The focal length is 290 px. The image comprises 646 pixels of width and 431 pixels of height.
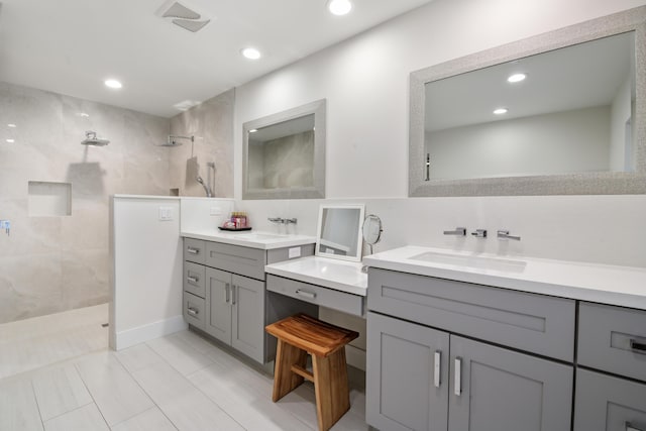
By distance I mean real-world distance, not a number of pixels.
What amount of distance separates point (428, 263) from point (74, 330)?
317 centimetres

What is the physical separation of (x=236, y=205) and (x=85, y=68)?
1753mm

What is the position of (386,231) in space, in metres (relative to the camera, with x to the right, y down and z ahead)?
(0.41, 0.11, 1.87)

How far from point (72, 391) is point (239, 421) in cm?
111

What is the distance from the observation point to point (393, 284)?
128 centimetres

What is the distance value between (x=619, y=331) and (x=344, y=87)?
192cm

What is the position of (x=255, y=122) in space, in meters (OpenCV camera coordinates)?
(-0.64, -0.88, 2.72)

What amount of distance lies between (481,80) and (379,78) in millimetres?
632

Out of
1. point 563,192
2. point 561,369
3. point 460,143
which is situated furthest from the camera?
point 460,143

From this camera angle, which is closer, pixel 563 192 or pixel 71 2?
pixel 563 192

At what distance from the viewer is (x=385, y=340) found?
1298 millimetres

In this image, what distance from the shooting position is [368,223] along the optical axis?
172 cm

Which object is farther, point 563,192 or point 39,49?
point 39,49

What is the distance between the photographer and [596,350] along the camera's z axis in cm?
88

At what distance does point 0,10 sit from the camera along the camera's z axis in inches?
70.1

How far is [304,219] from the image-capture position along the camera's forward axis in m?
2.34

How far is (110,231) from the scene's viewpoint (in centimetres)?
225

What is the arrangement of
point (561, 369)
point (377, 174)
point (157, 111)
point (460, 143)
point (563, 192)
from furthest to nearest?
point (157, 111), point (377, 174), point (460, 143), point (563, 192), point (561, 369)

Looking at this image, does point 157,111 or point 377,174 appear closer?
point 377,174

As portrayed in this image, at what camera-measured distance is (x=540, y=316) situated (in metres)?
0.96

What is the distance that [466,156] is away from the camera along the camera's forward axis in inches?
63.4

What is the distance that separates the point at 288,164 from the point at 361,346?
1550 millimetres

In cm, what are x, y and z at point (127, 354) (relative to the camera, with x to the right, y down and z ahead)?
(-148, 105, 217)
